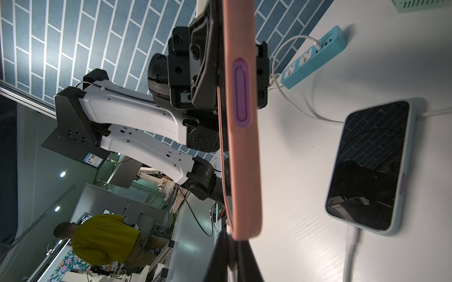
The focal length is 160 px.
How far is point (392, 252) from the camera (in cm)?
15.2
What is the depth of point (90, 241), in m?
1.765
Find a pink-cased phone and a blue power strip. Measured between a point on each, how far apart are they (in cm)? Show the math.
Pink-cased phone: at (245, 227), depth ~ 5.7 cm
Blue power strip: at (333, 42), depth ~ 32.5 cm
Gap in the image plane ~ 30.7 cm
Depth gap = 32.5 - 5.7 = 26.8 cm
Total distance = sqrt(gap in the image plane**2 + depth gap**2) = sqrt(30.7**2 + 26.8**2) = 40.8 cm
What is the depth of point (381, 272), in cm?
15.2
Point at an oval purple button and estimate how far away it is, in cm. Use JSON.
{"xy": [240, 82], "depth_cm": 5.4}
